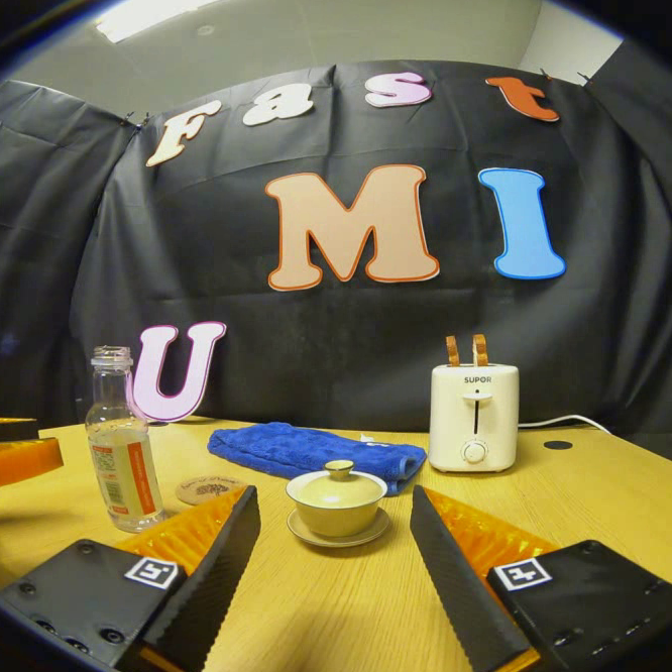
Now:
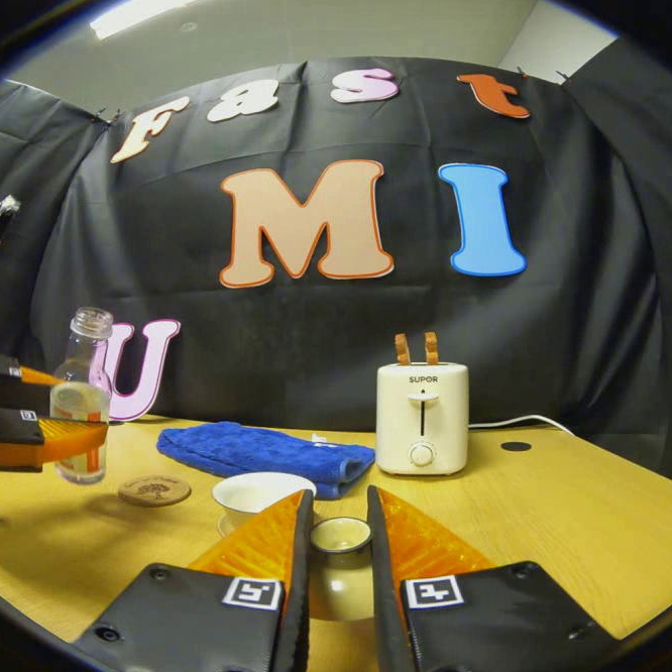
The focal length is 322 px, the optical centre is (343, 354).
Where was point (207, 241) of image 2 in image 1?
[252, 244]
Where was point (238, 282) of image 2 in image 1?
[287, 285]
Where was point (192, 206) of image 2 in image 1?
[234, 209]
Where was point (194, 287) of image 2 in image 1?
[240, 289]
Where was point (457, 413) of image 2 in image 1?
[509, 412]
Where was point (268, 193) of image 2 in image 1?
[314, 197]
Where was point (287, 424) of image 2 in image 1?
[333, 425]
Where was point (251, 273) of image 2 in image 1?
[300, 277]
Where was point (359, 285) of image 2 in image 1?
[406, 288]
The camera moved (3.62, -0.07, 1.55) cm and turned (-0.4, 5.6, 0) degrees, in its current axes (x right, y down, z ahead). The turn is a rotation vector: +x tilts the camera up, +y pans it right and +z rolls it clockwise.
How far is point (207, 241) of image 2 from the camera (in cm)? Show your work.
In image 1: (252, 244)
Lens distortion: too large to triangulate
Estimated depth ≈ 71.0 cm
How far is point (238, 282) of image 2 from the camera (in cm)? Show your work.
In image 1: (287, 285)
Lens distortion: too large to triangulate
Estimated depth ≈ 69.7 cm
